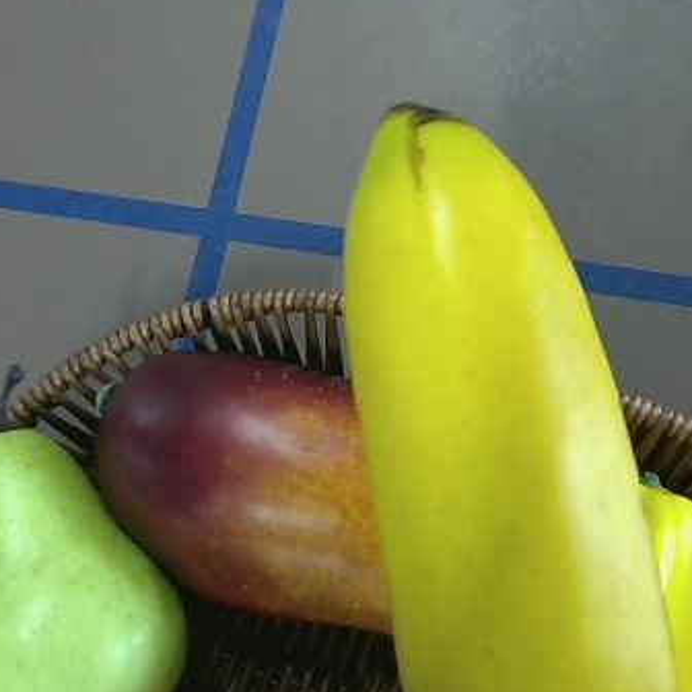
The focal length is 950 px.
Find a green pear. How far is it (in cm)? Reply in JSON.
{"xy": [33, 625], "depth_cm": 23.6}
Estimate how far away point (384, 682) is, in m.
0.287
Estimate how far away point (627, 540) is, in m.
0.136
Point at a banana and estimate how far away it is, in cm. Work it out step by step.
Position in the image: (505, 476)
Opposite edges: (367, 446), (619, 405)
Size in pixels = sqrt((619 - 367)^2 + (446 - 405)^2) = 255 px
Real size ≈ 3.8 cm
Distance = focal length * real size / size in pixels = 950 * 3.8 / 255 = 14.2 cm
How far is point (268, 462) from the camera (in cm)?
24.9
